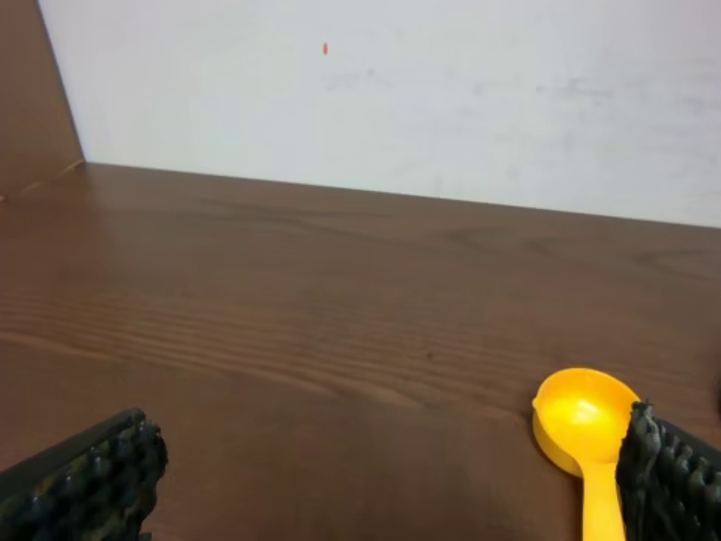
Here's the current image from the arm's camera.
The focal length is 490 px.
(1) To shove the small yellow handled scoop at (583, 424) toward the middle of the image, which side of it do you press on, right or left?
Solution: right
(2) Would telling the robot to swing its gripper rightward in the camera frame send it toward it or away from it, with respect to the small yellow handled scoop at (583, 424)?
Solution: toward it
